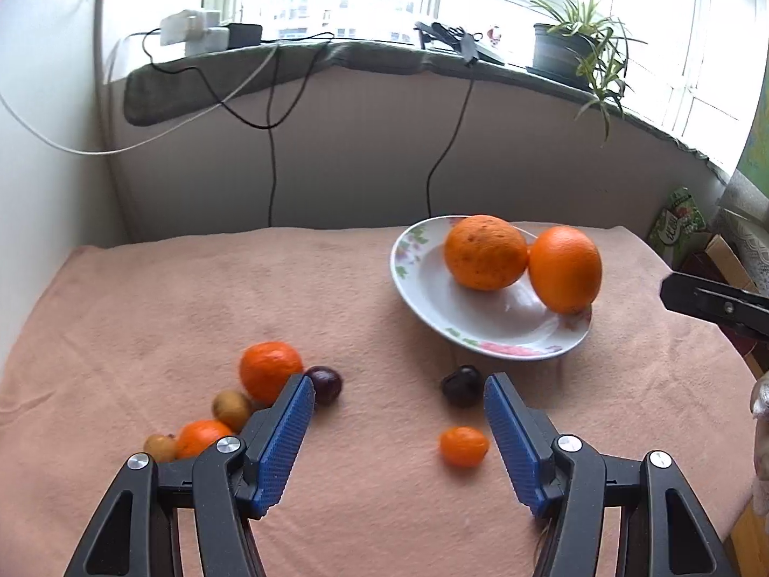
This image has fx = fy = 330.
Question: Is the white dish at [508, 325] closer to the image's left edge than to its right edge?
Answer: No.

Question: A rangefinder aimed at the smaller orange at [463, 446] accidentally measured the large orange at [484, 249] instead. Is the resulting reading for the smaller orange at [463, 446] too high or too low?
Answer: Too high.

